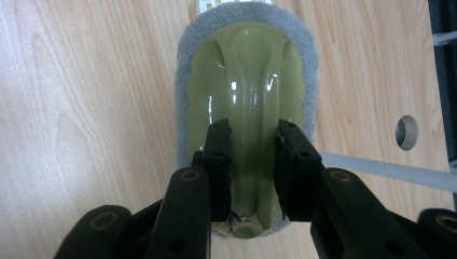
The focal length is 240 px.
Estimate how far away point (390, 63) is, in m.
0.31
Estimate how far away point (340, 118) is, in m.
0.28
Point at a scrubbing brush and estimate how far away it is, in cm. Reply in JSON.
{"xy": [246, 82], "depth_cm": 9.4}
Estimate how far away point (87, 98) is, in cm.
18.4
